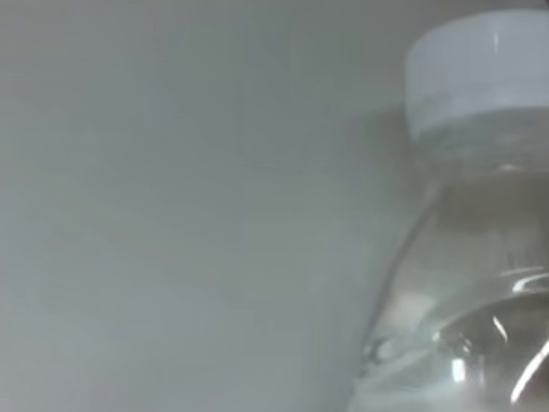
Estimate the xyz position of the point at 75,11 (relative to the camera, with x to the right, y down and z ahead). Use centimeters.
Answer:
(-3.8, -3.7, 21.4)

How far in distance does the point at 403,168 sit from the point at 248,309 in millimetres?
42

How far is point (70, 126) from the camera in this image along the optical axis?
20.7 cm

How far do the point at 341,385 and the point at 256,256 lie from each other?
0.029 metres

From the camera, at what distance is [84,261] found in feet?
0.660

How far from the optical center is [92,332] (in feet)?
0.649

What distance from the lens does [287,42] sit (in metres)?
0.218

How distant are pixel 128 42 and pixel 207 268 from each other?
0.047 meters

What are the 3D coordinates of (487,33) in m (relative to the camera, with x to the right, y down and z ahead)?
(0.035, -0.029, 0.185)

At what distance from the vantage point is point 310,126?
0.215 m

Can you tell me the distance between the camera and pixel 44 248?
0.201 m

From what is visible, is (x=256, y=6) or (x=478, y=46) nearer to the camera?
(x=478, y=46)

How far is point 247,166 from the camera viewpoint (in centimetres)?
21.0

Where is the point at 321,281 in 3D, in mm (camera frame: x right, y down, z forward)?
(9, 14, 207)

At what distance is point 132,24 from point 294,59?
3.2 centimetres

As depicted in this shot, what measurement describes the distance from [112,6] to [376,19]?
0.052 metres

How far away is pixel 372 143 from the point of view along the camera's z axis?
216 millimetres

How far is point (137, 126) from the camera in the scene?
20.9 cm

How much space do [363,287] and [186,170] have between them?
4.0cm
